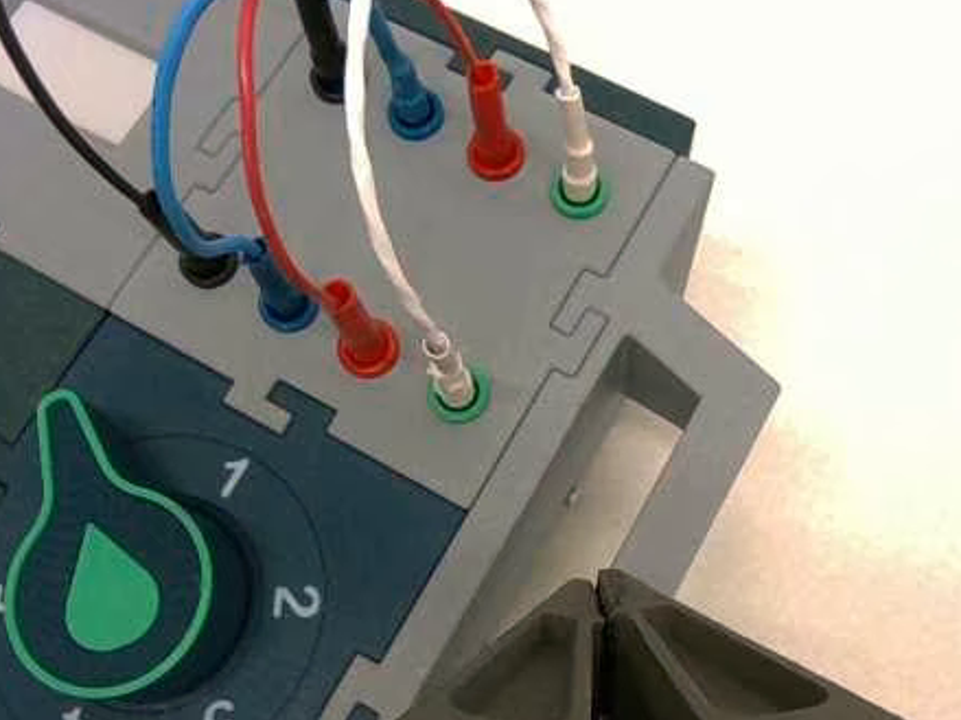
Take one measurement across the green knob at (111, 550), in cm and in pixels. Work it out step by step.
Real span ≈ 4.1 cm
Edges: (14, 648), (167, 495)
Span in the image = sqrt((167 - 14)^2 + (648 - 495)^2) = 216 px
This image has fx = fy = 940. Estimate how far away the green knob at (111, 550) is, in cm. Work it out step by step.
Distance = focal length * real span / span in the image = 940 * 4.1 / 216 = 17.8 cm
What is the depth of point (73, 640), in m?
0.179
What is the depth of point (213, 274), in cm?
21.7
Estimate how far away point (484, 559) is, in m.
0.200
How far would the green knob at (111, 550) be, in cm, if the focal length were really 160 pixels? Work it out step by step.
Distance = focal length * real span / span in the image = 160 * 4.1 / 216 = 3.0 cm
